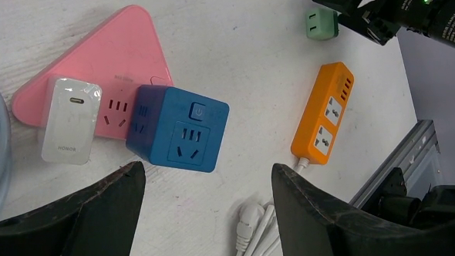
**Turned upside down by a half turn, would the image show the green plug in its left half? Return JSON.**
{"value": "yes"}

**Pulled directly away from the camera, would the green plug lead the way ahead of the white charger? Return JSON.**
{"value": "yes"}

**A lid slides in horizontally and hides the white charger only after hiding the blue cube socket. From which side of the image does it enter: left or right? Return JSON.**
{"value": "right"}

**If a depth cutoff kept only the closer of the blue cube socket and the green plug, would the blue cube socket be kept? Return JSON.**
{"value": "yes"}

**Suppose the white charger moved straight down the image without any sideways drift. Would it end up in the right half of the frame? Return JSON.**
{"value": "no"}

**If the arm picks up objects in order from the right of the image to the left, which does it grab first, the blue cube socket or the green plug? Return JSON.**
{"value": "the green plug"}

